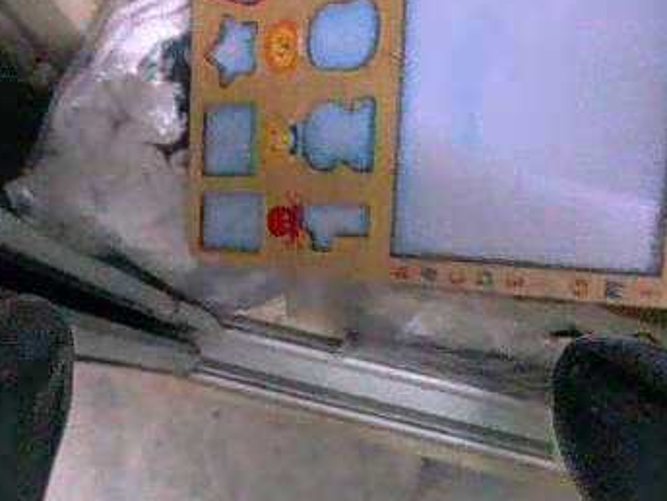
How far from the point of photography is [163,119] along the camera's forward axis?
30.0 cm

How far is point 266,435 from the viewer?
2.053 feet

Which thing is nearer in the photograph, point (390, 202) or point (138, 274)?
point (390, 202)

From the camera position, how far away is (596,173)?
0.230 meters

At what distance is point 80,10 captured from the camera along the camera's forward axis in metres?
0.299

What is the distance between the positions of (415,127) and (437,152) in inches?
0.42

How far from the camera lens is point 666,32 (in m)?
0.221

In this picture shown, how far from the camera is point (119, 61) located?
0.996ft

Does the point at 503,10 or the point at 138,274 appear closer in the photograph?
the point at 503,10

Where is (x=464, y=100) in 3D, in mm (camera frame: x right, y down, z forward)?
(39, -45, 245)

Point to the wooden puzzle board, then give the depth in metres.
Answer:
[477, 47], 0.242 metres

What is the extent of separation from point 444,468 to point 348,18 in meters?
0.438

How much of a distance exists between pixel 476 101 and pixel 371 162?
3.7 centimetres

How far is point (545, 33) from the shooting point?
0.764 ft

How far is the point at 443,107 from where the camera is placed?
0.811 ft

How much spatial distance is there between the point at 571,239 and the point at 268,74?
0.371 ft

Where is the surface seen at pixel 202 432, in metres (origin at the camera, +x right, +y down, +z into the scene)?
(-0.107, 0.147, 0.628)

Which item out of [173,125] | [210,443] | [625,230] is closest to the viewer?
[625,230]
